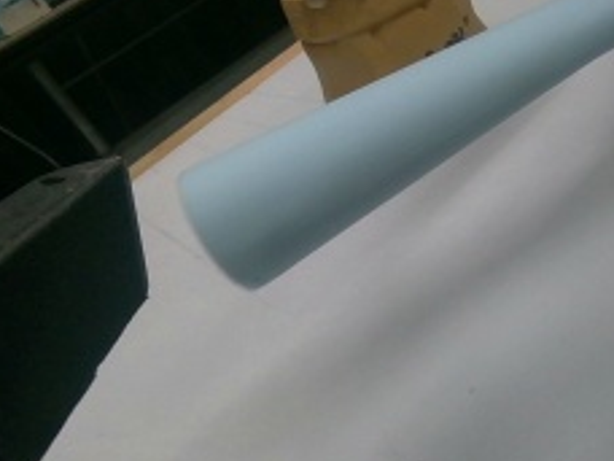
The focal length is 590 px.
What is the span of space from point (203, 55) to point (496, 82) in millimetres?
1731

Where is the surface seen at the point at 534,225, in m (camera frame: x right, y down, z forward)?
(0.075, -0.002, 0.185)

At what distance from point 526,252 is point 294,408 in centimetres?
8.6

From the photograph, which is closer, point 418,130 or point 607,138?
point 418,130

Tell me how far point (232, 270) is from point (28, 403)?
54 mm

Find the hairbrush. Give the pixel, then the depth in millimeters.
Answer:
[521, 57], 111 millimeters

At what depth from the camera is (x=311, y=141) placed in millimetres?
117

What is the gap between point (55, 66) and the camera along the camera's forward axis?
156.5cm

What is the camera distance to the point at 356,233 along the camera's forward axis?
23.4 cm

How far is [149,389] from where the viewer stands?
225 mm

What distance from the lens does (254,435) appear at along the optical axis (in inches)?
7.12

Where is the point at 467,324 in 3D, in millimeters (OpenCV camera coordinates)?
(48, 28, 169)

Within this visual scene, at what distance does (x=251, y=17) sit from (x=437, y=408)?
1.768 meters

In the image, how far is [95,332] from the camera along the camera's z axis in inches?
3.27

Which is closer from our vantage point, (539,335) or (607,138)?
(539,335)

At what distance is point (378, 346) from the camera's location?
7.14 inches

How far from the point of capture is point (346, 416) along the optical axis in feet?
0.549

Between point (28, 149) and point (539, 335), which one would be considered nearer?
point (539, 335)
